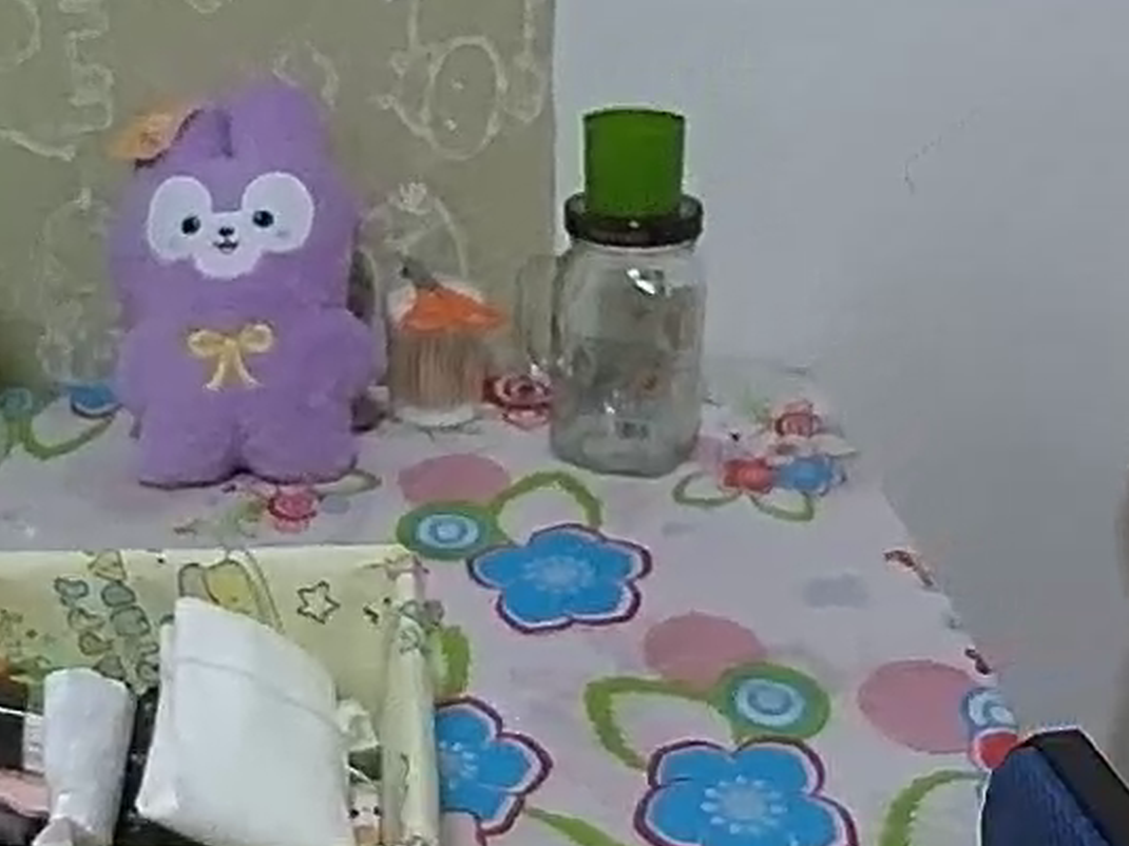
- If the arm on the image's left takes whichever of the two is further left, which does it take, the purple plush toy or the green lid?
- the purple plush toy
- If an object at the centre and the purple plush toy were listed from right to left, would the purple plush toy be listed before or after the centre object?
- after
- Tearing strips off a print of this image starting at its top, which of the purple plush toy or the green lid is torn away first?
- the green lid
